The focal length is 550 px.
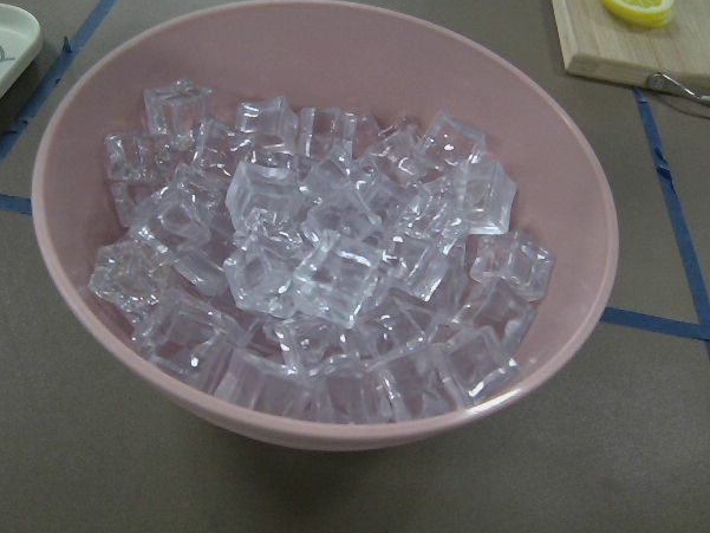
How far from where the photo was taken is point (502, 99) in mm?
253

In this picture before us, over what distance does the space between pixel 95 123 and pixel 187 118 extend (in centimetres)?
4.1

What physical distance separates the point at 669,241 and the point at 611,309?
0.074 m

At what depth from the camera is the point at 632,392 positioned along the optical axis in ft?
0.891

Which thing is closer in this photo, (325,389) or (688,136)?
(325,389)

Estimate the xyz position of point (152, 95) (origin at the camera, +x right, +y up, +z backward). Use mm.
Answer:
(-84, 71, -227)

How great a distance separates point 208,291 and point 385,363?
6.8 cm

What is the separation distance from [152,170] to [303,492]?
0.474 feet

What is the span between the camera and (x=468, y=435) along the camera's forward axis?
0.247 m

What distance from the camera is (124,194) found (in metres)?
0.213

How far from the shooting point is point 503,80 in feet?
0.823

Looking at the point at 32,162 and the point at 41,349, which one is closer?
the point at 41,349

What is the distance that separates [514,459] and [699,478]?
0.088 m

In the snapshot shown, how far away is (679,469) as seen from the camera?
252mm

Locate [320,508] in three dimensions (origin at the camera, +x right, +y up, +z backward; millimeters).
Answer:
(-14, -97, -219)

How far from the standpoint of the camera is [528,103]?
245 mm

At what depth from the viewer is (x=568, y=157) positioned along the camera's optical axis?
0.758 feet

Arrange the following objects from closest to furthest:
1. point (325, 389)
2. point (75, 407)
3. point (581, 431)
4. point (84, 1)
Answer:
point (325, 389) → point (75, 407) → point (581, 431) → point (84, 1)

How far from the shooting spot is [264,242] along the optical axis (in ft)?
0.680

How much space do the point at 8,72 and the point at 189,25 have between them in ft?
0.529

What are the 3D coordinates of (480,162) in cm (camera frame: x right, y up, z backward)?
(5.6, 4.7, -24.8)

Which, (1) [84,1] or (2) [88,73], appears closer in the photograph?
(2) [88,73]

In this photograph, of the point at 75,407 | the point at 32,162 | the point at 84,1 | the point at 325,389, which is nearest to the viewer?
the point at 325,389
